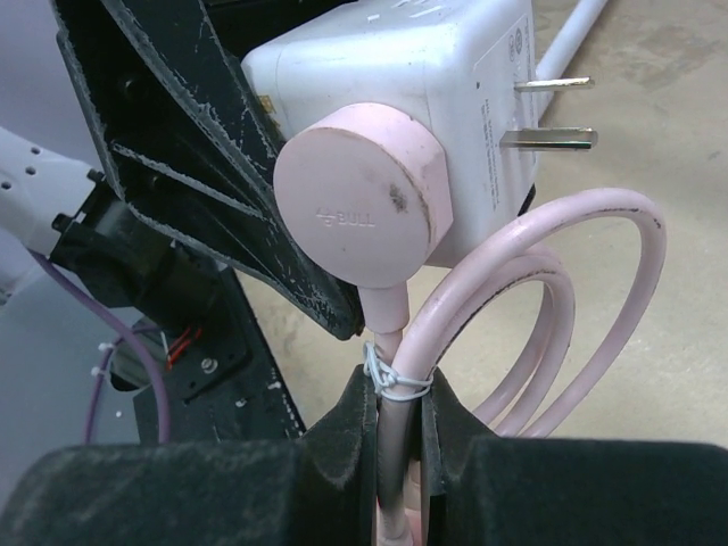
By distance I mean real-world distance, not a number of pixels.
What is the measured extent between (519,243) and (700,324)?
0.253m

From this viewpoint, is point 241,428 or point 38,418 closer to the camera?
point 241,428

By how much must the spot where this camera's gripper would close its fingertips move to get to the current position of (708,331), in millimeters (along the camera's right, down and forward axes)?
(199, 7, 134)

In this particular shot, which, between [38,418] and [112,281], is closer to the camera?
[112,281]

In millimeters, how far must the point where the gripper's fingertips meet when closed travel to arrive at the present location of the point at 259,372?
293

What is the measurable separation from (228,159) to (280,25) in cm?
5.2

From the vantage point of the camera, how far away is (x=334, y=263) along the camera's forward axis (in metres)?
0.101

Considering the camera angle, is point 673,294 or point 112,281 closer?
point 673,294

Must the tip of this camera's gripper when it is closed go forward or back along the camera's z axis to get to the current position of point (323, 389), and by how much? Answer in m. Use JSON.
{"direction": "forward", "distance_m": 0.238}

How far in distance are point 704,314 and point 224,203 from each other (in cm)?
29.7

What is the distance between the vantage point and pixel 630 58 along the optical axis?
0.449 meters

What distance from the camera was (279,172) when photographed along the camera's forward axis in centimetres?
9.7

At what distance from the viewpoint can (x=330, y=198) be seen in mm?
94

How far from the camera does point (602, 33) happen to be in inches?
19.34

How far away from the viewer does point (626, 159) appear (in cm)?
38.4

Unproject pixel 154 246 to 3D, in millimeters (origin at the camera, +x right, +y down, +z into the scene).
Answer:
(-165, -21, 406)

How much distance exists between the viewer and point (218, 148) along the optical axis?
0.109 metres

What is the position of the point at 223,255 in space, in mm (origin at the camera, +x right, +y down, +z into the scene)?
(-40, -5, 144)

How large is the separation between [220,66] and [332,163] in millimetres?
36

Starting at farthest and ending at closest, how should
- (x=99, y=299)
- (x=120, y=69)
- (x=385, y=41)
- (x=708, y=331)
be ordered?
(x=99, y=299) > (x=708, y=331) > (x=120, y=69) > (x=385, y=41)

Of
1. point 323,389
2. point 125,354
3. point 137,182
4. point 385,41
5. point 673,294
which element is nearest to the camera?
point 385,41

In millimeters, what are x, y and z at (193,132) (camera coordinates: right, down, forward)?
(-42, -35, 127)

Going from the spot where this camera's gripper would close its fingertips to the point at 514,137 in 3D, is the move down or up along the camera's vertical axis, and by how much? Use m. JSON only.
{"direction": "up", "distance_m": 0.059}

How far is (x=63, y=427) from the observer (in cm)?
48.0

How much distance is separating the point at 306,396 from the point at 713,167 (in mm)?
353

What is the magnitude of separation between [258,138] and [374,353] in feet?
0.176

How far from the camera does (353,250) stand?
3.86 inches
